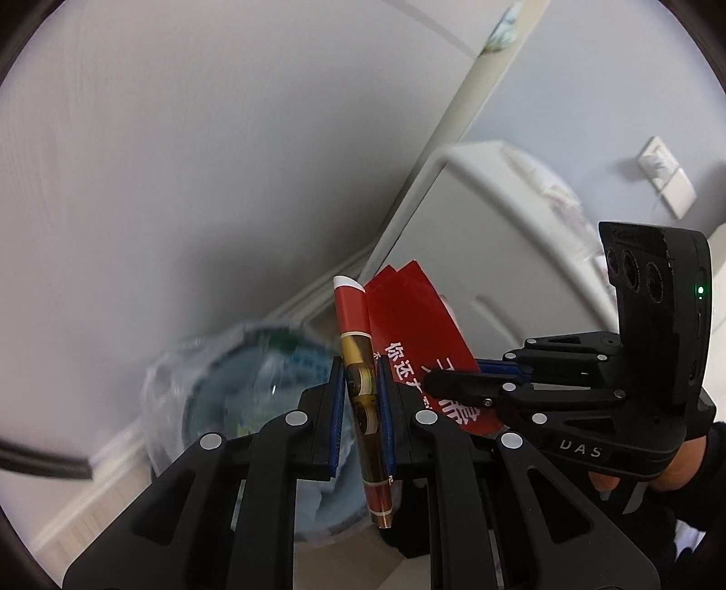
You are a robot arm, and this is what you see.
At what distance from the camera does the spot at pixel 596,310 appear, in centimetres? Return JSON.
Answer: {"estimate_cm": 26.2}
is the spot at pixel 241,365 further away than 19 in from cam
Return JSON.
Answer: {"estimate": false}
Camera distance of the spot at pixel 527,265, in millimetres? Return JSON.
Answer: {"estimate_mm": 305}
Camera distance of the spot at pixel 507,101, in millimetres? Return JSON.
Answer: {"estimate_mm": 455}
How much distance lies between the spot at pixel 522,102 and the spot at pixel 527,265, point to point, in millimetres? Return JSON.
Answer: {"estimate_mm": 441}
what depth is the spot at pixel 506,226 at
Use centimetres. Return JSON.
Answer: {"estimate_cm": 29.9}
